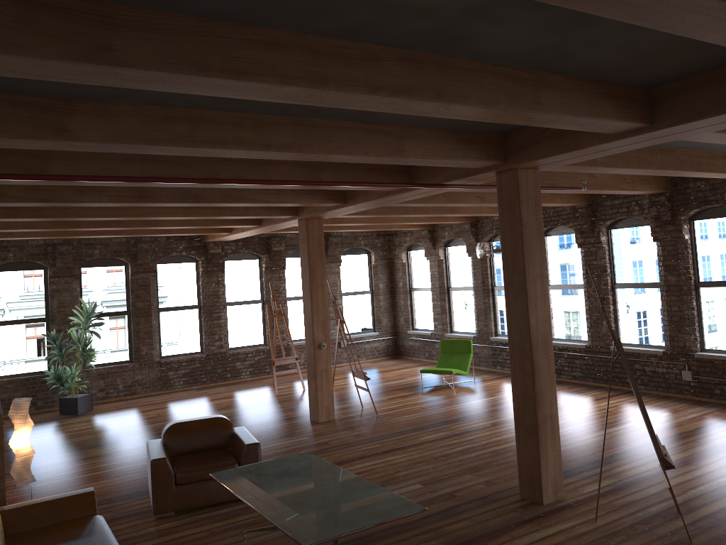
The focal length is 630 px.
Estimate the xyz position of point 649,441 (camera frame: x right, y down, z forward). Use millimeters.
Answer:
(3384, 2338, 7412)

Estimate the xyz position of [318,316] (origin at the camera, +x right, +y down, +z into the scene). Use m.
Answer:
(-0.67, 1.10, 9.55)

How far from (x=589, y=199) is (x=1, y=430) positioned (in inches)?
360

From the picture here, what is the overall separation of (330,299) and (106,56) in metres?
12.8

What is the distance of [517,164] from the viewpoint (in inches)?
222

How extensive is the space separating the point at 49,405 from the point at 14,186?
7110 mm

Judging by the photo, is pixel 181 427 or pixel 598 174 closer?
pixel 181 427

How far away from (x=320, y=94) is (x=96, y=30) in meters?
1.08

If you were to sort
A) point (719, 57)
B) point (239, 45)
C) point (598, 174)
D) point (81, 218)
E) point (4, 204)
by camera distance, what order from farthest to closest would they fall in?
point (598, 174) → point (81, 218) → point (4, 204) → point (719, 57) → point (239, 45)

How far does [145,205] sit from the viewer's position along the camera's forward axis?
7.09 meters

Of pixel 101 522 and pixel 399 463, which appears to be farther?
pixel 399 463

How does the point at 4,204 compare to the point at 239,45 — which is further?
the point at 4,204

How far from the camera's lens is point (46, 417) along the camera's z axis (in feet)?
36.7

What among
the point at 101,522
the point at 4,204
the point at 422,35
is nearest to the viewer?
the point at 422,35

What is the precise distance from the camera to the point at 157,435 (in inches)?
367

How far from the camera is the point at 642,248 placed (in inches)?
404

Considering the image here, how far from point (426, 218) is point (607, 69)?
8.65 metres

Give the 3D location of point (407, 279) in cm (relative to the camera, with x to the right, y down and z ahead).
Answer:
(111, 90, 1574)

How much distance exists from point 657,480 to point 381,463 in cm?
289

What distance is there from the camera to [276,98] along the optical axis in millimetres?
3216

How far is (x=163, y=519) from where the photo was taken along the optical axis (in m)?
5.95

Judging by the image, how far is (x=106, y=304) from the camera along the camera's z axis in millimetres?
12688

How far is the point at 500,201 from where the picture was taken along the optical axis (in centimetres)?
602
